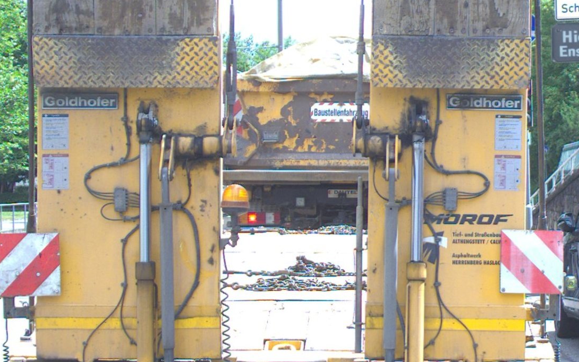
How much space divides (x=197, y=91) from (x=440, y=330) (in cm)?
154

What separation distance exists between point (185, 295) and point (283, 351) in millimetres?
759

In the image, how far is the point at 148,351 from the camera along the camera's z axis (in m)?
8.19

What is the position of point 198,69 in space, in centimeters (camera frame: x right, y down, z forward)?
(-40, -49, 812)

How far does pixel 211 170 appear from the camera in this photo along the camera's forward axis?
818 cm

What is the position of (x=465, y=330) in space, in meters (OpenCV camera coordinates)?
(0.80, 0.68, 8.24)

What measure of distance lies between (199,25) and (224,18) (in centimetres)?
12

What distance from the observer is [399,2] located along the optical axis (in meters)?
8.12

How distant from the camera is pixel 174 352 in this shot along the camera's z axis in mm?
8189

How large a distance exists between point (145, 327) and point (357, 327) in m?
1.22

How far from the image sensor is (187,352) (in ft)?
27.0

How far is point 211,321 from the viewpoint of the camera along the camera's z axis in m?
8.24

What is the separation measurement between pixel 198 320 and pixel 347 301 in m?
2.13

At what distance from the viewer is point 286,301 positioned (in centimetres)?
1025

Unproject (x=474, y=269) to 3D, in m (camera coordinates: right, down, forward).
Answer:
(0.87, 0.41, 8.52)

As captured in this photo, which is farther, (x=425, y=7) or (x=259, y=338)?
(x=259, y=338)

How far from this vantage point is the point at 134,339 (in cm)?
829

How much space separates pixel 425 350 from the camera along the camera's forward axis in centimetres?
815

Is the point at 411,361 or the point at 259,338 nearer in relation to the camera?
the point at 411,361

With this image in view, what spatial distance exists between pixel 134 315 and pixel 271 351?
73 cm
